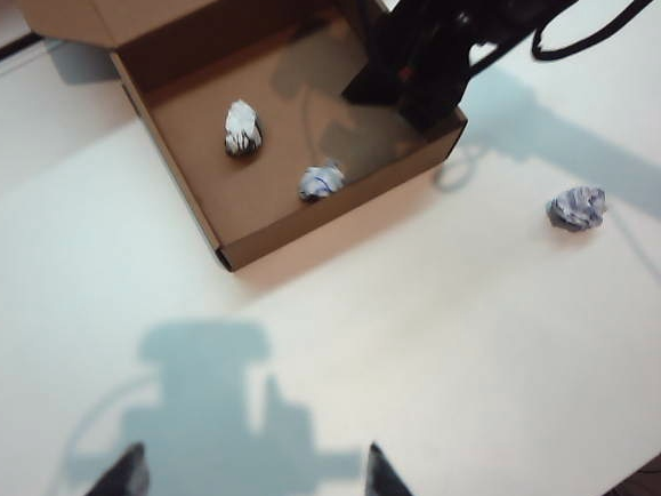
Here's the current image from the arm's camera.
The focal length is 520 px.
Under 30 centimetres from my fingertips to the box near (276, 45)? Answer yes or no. No
